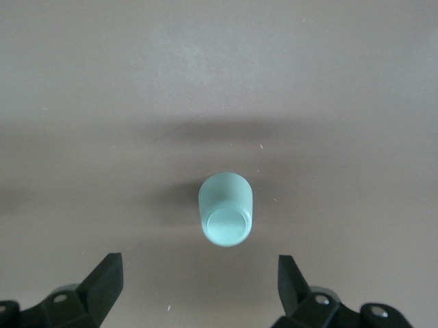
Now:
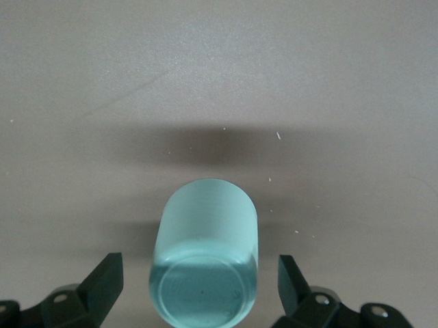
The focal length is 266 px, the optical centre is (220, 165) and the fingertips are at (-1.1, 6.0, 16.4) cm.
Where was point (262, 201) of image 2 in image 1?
[255, 183]
